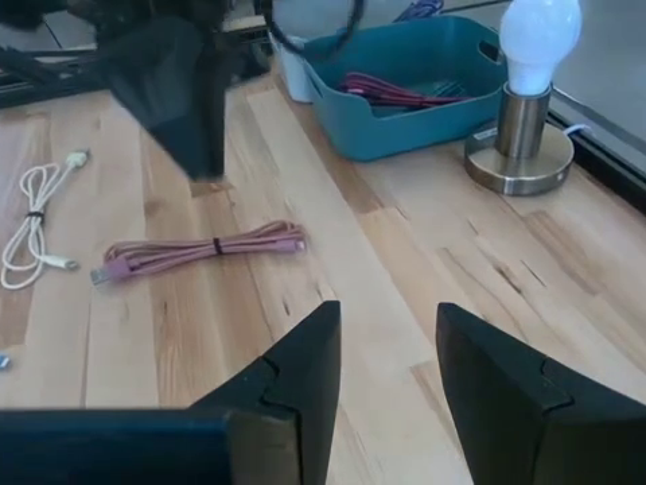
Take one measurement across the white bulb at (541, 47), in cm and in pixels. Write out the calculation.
Real span ≈ 5.0 cm
Opposite edges: (502, 47), (572, 47)
Apparent span = 572 - 502 = 70 px
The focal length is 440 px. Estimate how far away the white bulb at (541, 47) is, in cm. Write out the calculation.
Depth = focal length * real span / apparent span = 440 * 5.0 / 70 = 31.4 cm
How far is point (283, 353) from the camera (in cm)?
7.6
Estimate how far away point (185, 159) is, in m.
0.241
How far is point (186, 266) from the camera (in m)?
0.351
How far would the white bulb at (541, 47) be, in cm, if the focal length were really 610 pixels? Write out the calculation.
Depth = focal length * real span / apparent span = 610 * 5.0 / 70 = 43.6 cm
